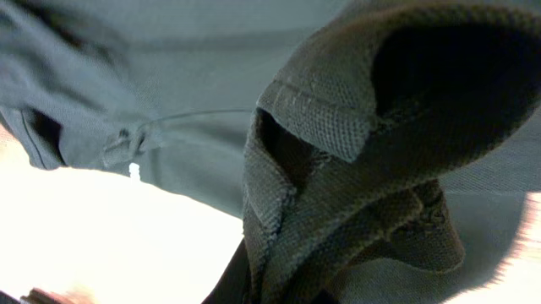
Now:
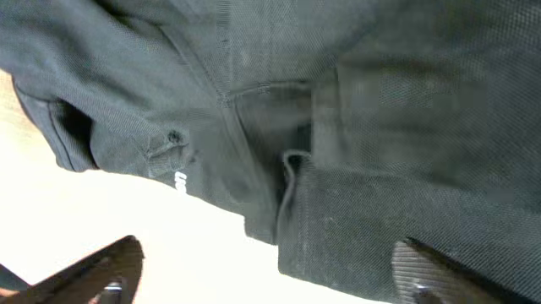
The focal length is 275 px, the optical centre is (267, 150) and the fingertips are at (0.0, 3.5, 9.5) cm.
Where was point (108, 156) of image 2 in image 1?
[74, 155]
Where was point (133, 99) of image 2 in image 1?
[91, 105]
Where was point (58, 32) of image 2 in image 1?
[28, 54]
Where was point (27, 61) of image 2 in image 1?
[4, 77]
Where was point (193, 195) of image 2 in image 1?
[146, 182]
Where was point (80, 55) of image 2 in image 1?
[47, 72]
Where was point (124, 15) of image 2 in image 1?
[77, 41]
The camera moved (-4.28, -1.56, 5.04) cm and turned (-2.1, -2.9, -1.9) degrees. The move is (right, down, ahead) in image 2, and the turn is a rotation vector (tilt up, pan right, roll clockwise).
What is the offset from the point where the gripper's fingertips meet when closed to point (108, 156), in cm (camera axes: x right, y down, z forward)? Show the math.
Same point in image 1: (74, 155)
Lens distortion: small
Corrected for the turn = (74, 155) rotated by (2.1, 2.9, 1.9) degrees = (94, 139)
Parallax in y = 139 − 156 = -17 px
Pixels from centre = 139 − 150 = -11 px
Depth = (focal length × move down − pixels from centre × move ahead) ÷ parallax = (275 × (-1.56) − (-11) × 5.04) ÷ (-17) = (-429 − (-55.44)) ÷ (-17) = -373.56 ÷ (-17) = 22.0 cm
Right of the camera ≈ -12.9 cm
Down from the camera ≈ 0.5 cm
From the fingertips = (right, down, depth) − fingertips = (-12.9, 0.5, 22.0) − (0.0, 3.5, 9.5) = (-12.9, -3.0, 12.5) cm
If I closed now, would that point be between the fingertips? no
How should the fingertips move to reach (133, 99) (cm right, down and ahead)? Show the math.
Same point in image 1: (91, 105)
Lens distortion: small, but there's too little parallax to triangulate reliably
Depth by eye ≈ 16.7 cm
Right of the camera = (x − centre x) × depth ÷ focal length = (133 − 267) × 16.7 ÷ 275 = -8.1 cm
Down from the camera = (y − centre y) × depth ÷ focal length = (99 − 150) × 16.7 ÷ 275 = -3.1 cm
From the fingertips = (right, down, depth) − fingertips = (-8.1, -3.1, 16.7) − (0.0, 3.5, 9.5) = (-8.1, -6.6, 7.2) cm
If I closed now, would that point be between the fingertips? no
